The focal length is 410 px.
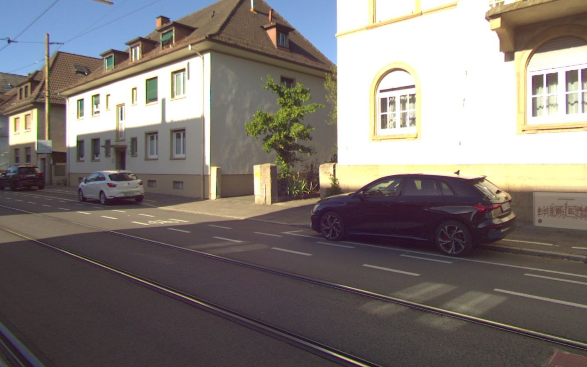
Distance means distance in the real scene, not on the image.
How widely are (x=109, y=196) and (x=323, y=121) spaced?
1230cm

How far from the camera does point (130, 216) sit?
14412mm

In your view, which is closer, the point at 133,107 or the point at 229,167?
the point at 229,167

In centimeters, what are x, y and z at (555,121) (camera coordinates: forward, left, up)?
(894, -597, 136)

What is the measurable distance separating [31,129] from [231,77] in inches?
1087

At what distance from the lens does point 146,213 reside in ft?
52.4

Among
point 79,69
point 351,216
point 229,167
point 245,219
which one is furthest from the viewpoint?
point 79,69

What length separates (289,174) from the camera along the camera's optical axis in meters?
17.4

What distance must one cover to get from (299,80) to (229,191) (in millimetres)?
7517

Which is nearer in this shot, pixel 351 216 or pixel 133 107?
pixel 351 216

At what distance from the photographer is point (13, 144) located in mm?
41876

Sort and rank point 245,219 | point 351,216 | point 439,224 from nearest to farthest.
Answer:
point 439,224, point 351,216, point 245,219

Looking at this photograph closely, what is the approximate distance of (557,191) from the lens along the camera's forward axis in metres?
8.78

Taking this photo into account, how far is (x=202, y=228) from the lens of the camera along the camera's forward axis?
37.1ft

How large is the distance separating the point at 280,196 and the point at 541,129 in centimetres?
980

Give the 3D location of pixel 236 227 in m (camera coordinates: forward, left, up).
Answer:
(11.55, 1.55, -1.19)

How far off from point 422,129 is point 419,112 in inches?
19.0

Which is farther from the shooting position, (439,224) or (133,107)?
(133,107)

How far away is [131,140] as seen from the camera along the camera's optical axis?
78.9ft

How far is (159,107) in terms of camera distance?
21720 millimetres

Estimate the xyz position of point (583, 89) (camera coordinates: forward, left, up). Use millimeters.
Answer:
(8914, -6615, 2076)

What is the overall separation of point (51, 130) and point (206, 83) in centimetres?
2559

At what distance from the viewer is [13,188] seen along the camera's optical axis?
27.7m
